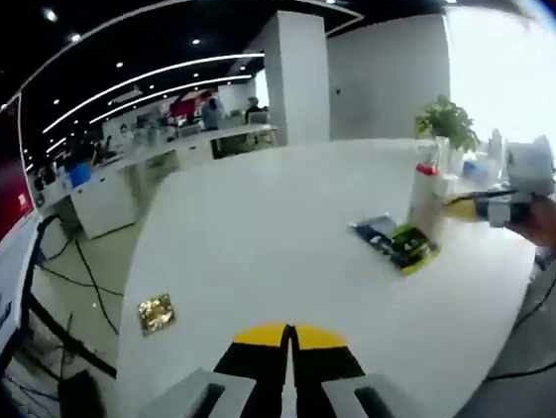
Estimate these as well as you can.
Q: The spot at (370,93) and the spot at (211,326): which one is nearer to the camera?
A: The spot at (211,326)
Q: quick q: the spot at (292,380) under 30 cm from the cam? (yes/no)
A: Yes
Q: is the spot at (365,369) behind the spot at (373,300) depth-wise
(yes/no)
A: No
